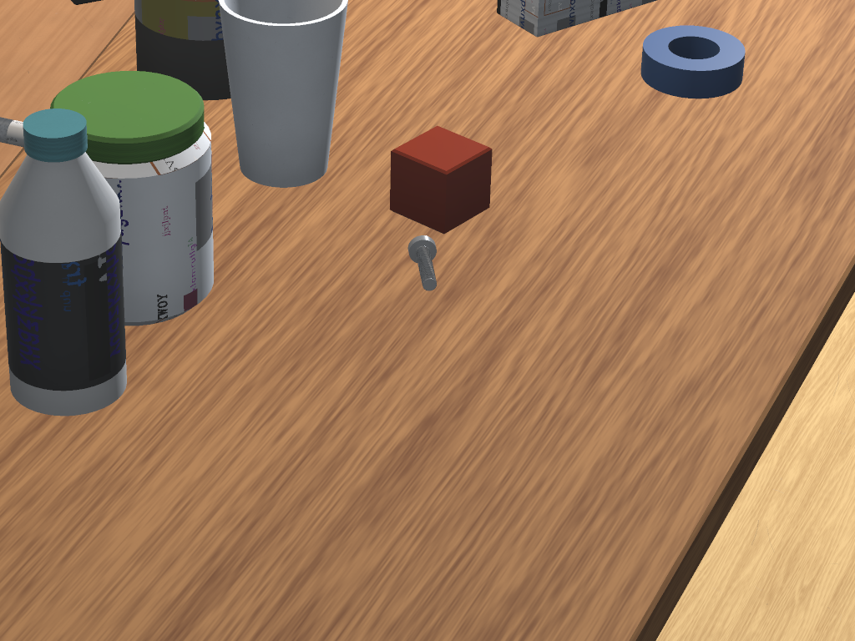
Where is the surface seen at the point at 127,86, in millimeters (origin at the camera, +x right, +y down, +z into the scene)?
(-155, -121, 1381)

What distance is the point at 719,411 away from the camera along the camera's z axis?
4.393 feet

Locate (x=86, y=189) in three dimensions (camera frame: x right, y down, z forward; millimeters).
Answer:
(-162, -62, 1271)

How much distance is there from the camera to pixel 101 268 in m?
1.286

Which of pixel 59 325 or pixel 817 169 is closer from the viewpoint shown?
pixel 59 325

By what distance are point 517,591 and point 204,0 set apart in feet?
1.671

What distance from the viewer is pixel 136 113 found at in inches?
53.36

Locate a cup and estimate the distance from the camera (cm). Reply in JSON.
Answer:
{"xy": [283, 85], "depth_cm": 147.9}

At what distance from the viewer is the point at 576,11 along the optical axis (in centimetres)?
170.5

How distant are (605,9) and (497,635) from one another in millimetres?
641

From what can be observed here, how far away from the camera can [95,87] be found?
137.9cm

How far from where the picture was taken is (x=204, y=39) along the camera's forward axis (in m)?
1.588

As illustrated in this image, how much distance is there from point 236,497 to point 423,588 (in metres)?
0.111

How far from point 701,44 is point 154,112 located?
1.438ft

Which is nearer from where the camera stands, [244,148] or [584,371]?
[584,371]

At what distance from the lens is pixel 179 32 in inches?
62.53

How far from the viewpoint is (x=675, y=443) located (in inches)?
51.74

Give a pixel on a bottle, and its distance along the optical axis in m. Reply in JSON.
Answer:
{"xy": [63, 273], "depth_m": 1.277}

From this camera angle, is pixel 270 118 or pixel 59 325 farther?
pixel 270 118
